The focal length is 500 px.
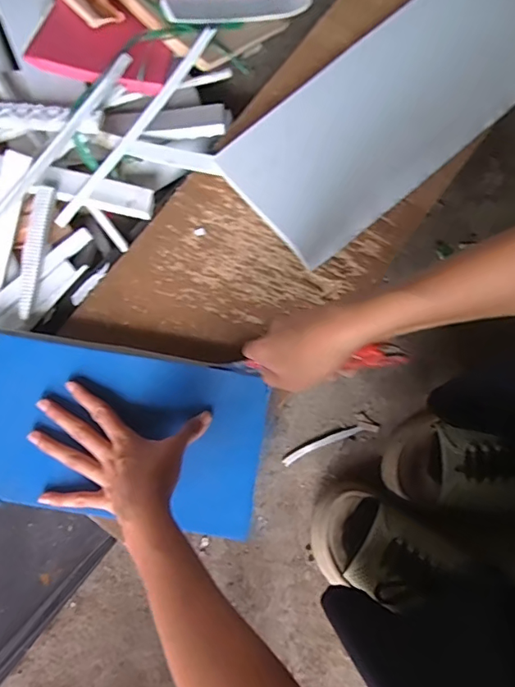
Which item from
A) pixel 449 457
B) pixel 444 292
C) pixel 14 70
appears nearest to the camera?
pixel 444 292

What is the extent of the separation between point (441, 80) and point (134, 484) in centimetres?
50.6

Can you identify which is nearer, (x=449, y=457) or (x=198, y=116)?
(x=449, y=457)

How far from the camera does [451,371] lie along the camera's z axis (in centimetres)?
56.5

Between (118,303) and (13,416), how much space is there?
5.93 inches

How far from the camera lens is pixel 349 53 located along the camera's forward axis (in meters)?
0.52

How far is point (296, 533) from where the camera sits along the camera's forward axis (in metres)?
0.53

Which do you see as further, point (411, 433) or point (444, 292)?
point (411, 433)

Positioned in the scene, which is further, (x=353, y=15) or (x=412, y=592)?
(x=353, y=15)

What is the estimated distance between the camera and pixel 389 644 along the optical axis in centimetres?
42.6

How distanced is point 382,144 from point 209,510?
1.334ft

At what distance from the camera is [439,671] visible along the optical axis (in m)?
0.42

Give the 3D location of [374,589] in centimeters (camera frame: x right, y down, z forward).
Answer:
(10.9, 23.1, 45.4)

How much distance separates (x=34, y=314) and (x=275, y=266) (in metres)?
0.25

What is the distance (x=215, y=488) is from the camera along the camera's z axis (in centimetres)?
44.2

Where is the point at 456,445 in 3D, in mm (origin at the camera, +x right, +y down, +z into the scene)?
(204, 106, 517)

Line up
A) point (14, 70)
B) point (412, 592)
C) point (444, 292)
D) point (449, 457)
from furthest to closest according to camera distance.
point (14, 70)
point (449, 457)
point (412, 592)
point (444, 292)

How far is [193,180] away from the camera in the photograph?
21.25 inches

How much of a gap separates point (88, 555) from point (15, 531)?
7.5 cm

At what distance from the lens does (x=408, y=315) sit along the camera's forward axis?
0.32 metres

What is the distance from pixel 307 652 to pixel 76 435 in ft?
1.09

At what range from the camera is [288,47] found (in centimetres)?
65.6

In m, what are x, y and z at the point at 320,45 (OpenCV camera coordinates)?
(0.067, -0.325, 0.577)
